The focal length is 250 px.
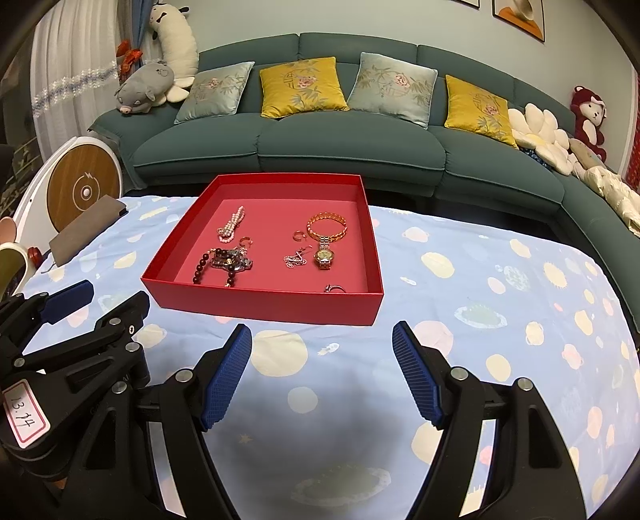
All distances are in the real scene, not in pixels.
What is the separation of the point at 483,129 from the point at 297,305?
127.5cm

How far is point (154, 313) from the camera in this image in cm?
23.3

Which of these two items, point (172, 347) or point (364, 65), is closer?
point (172, 347)

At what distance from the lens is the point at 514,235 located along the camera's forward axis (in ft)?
1.155

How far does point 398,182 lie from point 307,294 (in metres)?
0.823

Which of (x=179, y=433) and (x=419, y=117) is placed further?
(x=419, y=117)

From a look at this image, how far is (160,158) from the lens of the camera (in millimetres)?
881

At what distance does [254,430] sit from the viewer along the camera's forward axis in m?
0.157

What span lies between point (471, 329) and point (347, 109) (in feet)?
3.770

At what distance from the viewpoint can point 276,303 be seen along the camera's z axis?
0.701 feet

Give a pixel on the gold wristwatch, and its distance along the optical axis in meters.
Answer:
(324, 254), 0.288 meters

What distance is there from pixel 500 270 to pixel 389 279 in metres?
0.183

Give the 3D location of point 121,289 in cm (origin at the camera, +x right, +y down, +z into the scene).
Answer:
(-27.0, 4.0, 25.3)

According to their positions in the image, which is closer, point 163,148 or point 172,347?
point 172,347

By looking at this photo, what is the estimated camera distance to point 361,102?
1.035 m

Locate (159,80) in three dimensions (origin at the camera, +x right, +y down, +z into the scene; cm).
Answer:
(-87.7, -97.7, 85.5)

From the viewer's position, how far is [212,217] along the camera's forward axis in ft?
1.207

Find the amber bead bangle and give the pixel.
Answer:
(327, 226)

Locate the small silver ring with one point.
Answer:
[331,287]

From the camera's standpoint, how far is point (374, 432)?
0.157 m
